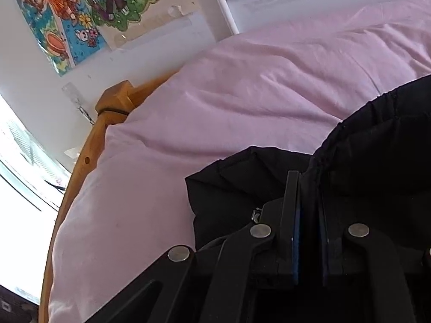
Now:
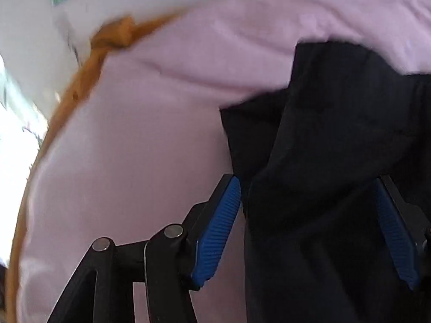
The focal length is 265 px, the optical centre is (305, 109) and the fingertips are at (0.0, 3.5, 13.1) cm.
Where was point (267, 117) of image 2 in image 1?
[220, 187]
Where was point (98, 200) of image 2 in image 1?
[101, 256]
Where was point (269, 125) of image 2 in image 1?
[222, 194]
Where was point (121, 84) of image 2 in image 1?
[115, 156]
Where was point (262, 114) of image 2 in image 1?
[215, 185]
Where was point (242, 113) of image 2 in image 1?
[201, 183]
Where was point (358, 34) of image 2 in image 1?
[320, 80]
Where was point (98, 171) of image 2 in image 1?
[102, 234]
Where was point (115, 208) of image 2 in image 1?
[114, 263]
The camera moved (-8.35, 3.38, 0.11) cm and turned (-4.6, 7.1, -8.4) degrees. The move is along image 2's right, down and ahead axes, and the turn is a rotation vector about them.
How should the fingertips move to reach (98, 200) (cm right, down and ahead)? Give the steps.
Same point in image 1: (101, 256)
Lens distortion: too large to triangulate
Depth ≈ 16.3 cm
Right of the camera ≈ -17.6 cm
Down from the camera ≈ 7.7 cm
From the fingertips = (right, down, depth) - fingertips = (-17.6, 7.7, 16.3) - (0.0, 3.5, 13.1) = (-17.6, 4.2, 3.2) cm
Between the fingers? no
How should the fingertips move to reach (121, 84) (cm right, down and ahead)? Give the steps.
Same point in image 1: (115, 156)
Lens distortion: too large to triangulate
Depth ≈ 26.4 cm
Right of the camera ≈ -22.4 cm
Down from the camera ≈ -3.0 cm
From the fingertips = (right, down, depth) - fingertips = (-22.4, -3.0, 26.4) - (0.0, 3.5, 13.1) = (-22.4, -6.5, 13.3) cm
Between the fingers? no
